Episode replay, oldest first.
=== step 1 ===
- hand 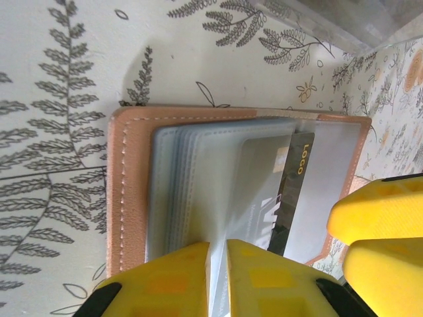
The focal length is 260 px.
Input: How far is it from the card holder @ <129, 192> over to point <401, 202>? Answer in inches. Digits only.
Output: 4.4
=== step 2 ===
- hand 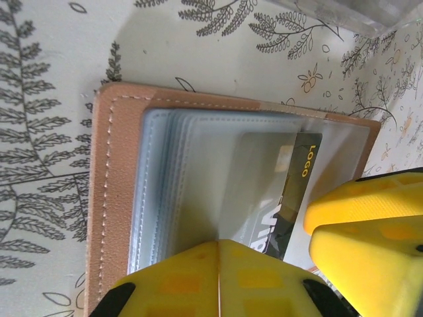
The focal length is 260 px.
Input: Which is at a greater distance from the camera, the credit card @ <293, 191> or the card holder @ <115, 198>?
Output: credit card
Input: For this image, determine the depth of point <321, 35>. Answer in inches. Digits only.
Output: 4.3
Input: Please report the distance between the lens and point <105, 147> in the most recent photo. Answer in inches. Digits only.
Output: 2.5
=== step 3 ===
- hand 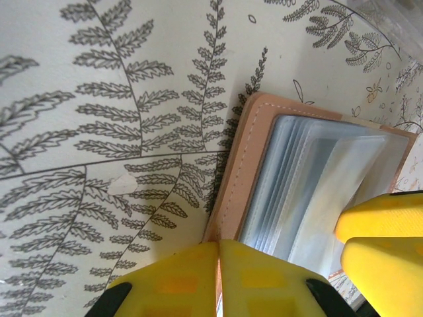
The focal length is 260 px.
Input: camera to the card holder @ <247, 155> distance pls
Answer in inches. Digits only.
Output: 3.2
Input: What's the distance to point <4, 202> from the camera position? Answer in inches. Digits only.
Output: 2.0
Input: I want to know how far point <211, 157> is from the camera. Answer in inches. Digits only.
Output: 3.2
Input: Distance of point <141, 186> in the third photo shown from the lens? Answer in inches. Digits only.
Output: 2.7
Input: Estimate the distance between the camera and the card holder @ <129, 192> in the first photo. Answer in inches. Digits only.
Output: 2.9
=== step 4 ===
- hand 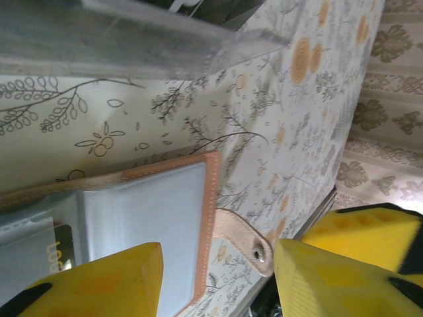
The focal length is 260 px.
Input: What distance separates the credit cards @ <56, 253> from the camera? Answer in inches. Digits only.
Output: 3.2
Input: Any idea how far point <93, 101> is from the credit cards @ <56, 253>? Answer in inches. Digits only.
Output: 2.0
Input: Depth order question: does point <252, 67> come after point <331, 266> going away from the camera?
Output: yes
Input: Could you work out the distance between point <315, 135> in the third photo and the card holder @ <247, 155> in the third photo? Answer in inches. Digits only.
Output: 1.1
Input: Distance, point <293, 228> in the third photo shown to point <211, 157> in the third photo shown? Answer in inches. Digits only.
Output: 2.1
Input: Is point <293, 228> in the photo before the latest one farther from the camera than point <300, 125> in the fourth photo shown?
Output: no
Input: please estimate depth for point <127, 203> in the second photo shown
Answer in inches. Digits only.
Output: 2.9
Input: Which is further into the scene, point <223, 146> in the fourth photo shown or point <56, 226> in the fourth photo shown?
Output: point <223, 146> in the fourth photo shown
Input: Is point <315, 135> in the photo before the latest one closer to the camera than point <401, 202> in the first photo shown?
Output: yes
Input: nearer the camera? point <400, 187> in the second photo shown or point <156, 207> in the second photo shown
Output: point <156, 207> in the second photo shown
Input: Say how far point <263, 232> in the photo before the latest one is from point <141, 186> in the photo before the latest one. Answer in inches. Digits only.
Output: 2.1
